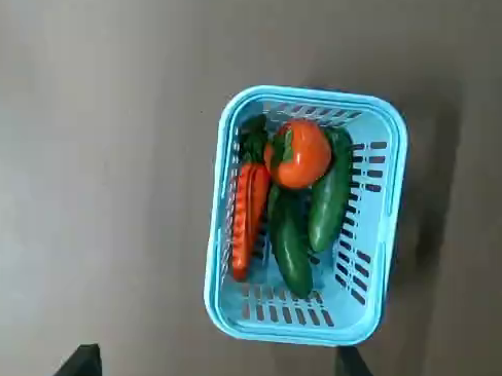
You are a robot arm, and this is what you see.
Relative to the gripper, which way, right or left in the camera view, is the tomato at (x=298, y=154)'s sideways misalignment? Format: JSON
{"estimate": "right"}
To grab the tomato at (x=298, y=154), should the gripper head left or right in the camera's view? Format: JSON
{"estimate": "right"}
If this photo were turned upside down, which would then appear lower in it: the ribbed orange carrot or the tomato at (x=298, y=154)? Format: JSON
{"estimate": "the tomato"}
